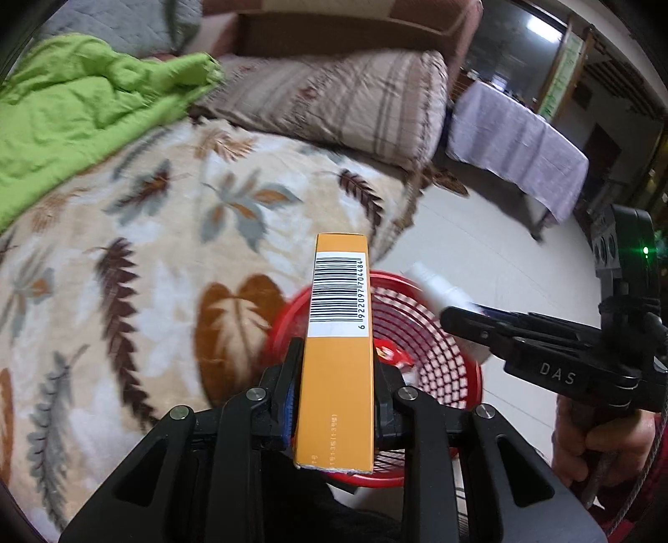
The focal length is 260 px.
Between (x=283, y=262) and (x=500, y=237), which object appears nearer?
(x=283, y=262)

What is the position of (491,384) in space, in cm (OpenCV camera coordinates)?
(53.1, 35.7, 68.5)

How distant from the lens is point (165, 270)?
223mm

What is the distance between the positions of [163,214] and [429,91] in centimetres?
51.8

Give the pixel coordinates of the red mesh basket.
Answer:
[439,347]

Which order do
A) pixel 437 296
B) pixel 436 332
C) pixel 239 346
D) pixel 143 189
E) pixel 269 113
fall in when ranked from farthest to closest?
pixel 269 113 > pixel 143 189 > pixel 436 332 > pixel 239 346 > pixel 437 296

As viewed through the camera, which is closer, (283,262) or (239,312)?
(239,312)

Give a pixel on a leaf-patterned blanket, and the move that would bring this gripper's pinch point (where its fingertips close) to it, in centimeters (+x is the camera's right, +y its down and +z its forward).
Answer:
(167,251), offset (-18.0, -6.3, 10.7)

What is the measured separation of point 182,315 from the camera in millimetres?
203

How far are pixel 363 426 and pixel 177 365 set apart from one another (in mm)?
182

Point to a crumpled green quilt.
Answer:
(84,117)

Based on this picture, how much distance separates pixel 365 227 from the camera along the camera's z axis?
14.59 inches

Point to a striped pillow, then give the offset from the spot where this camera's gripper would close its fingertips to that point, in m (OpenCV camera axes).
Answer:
(347, 100), offset (0.029, -0.383, 0.289)

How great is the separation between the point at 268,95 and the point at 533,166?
170.5cm

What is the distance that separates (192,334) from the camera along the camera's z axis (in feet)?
0.650

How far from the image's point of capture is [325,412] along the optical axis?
0.073 meters

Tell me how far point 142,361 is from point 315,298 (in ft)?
0.593

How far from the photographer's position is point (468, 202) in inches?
55.82

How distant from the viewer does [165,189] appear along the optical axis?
1.024ft

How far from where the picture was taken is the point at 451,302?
155 millimetres

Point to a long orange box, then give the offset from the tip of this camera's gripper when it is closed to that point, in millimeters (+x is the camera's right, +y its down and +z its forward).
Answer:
(338,334), offset (2, -14, -40)

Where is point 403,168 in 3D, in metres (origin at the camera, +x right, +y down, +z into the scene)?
(0.137, -0.211, 0.450)
